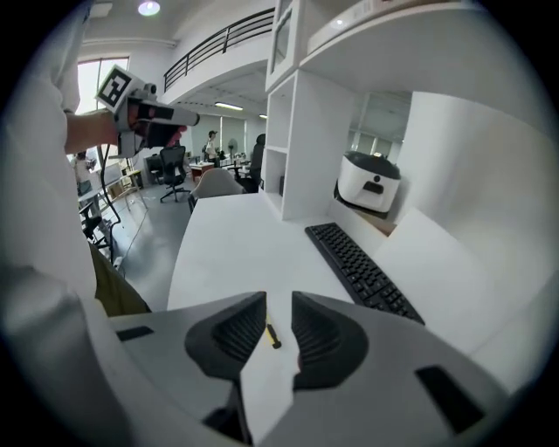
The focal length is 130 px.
depth at the utility knife seen at x=272, y=334: 0.20 metres
direct distance the utility knife seen at x=272, y=334–the spot at pixel x=386, y=124: 6.18 metres
the spot at pixel x=184, y=163 camera depth: 2.06 metres
the spot at pixel x=353, y=233 z distance from camera: 0.44 metres
d(the spot at pixel x=284, y=259, the spot at pixel x=353, y=233): 0.28 metres
estimated 3D distance, the spot at pixel x=318, y=264 to the spot at pixel x=171, y=202: 2.79 metres
